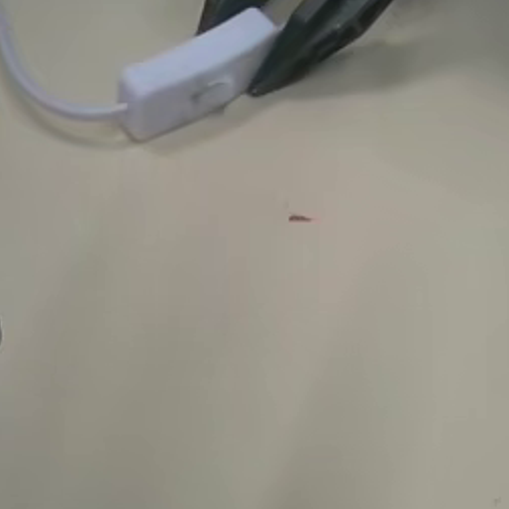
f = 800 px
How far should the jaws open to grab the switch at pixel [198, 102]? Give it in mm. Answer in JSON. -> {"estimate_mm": 24}
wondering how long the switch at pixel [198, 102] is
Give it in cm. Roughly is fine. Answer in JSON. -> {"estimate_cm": 6}
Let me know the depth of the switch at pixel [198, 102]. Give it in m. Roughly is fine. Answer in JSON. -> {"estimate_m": 0.26}
